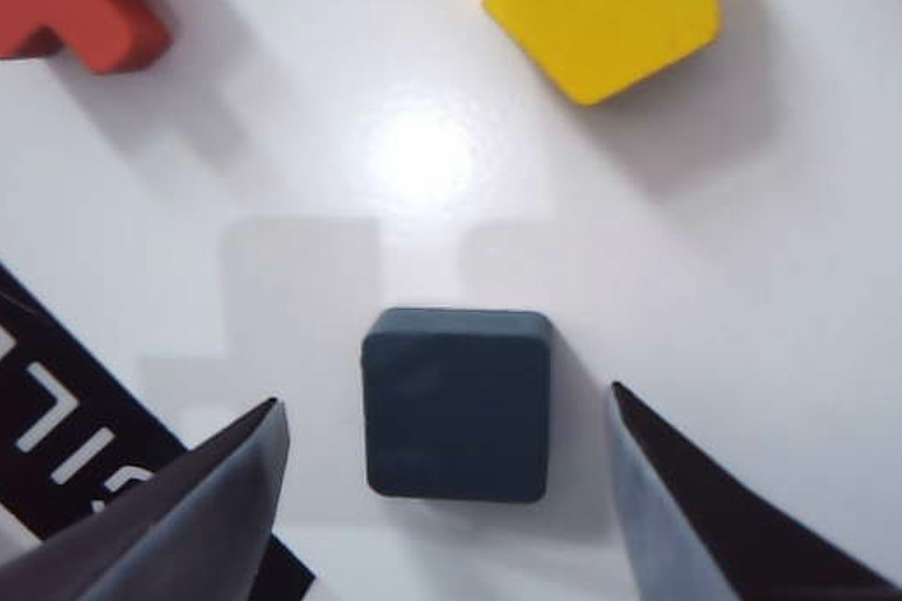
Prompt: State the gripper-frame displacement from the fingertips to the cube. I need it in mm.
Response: 2mm to the right / 3mm up / 1mm back

